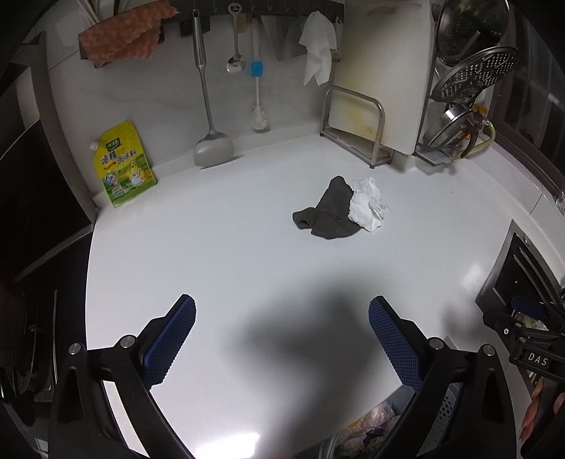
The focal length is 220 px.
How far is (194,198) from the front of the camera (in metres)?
0.41

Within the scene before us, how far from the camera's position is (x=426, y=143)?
1.367 feet

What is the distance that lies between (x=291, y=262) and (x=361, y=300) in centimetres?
11.2

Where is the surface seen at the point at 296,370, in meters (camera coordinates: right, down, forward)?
(0.016, 0.150, 0.208)

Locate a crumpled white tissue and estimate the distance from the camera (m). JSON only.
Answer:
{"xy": [366, 205], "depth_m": 0.339}

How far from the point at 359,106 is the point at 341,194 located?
267 millimetres

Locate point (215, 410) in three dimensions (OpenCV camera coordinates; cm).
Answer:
(-7.4, 19.2, 17.2)

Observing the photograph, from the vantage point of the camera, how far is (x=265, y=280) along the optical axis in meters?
0.29

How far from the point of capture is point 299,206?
38.5cm

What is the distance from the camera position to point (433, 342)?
0.208ft

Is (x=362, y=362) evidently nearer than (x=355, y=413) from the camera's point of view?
No

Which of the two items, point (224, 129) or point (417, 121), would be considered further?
point (224, 129)

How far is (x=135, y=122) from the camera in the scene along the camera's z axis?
1.137ft

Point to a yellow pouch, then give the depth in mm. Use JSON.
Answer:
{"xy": [124, 164], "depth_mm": 376}

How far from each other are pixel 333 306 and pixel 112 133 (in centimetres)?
54.5

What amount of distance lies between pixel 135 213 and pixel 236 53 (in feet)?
1.32

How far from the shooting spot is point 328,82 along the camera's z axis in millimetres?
486

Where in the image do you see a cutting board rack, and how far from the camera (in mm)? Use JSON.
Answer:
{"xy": [357, 124], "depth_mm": 466}

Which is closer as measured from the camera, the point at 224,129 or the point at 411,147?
the point at 411,147

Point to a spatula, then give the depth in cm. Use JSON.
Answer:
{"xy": [212, 148], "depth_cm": 42.7}

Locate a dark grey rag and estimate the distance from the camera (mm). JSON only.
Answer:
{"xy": [327, 214], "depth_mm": 339}

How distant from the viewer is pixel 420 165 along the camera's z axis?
0.50m
